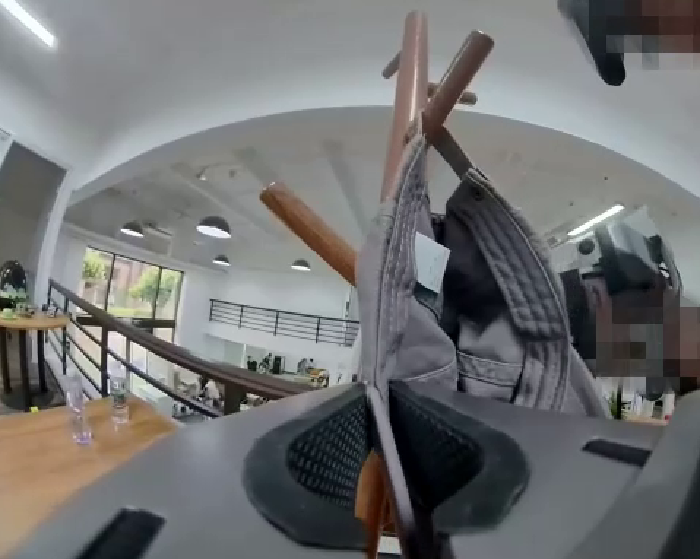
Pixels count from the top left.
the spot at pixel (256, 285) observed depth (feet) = 23.6
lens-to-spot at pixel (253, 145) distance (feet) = 3.9
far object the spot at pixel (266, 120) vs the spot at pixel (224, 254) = spot at pixel (224, 254)
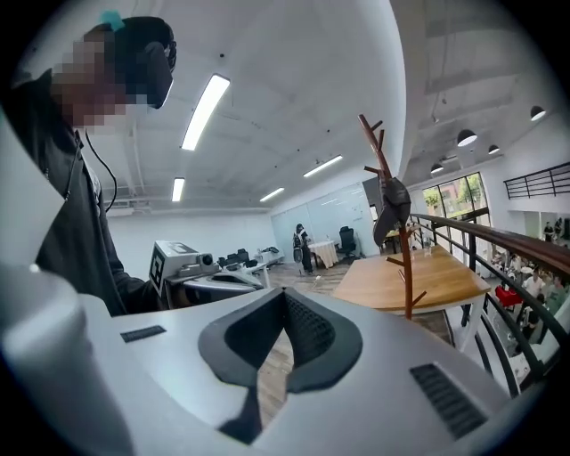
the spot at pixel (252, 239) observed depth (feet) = 18.4
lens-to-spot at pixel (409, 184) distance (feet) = 13.9
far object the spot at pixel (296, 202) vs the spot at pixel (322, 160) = spot at pixel (296, 202)
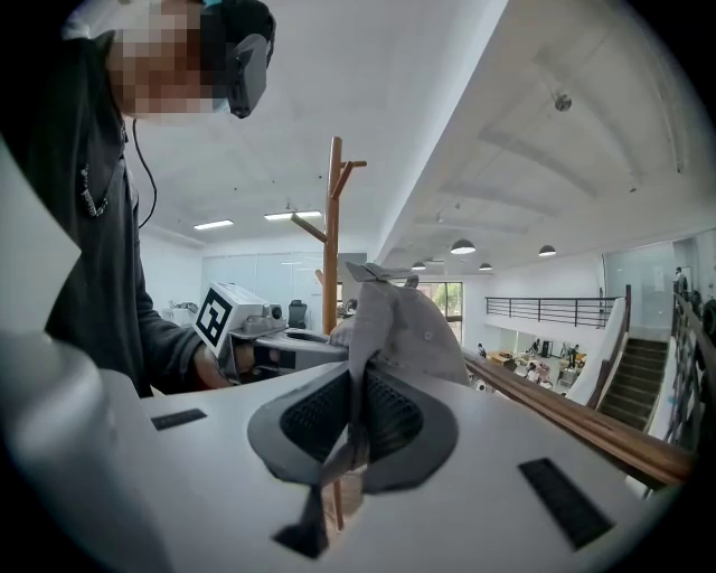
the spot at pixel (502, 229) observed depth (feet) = 14.5
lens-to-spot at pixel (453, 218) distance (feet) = 14.0
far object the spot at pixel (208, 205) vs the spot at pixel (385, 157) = spot at pixel (208, 205)
